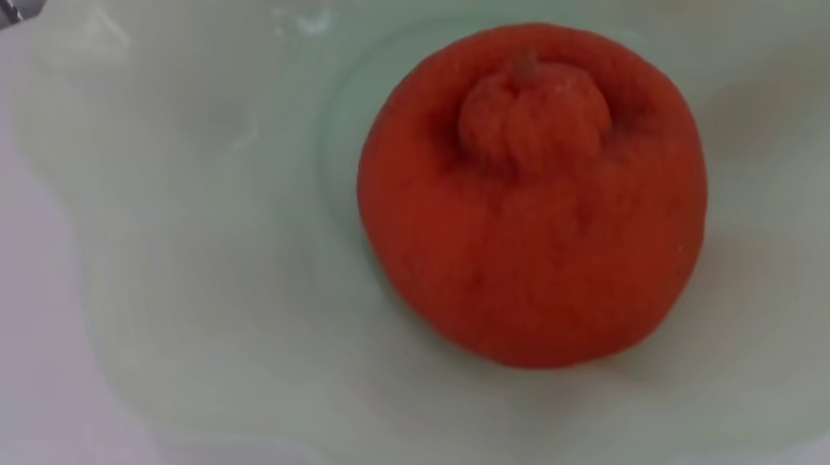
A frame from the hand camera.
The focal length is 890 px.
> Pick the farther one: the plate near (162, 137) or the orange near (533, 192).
The plate
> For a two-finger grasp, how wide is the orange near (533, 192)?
Around 8.2 cm
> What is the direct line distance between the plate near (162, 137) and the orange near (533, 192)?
Around 10.7 cm
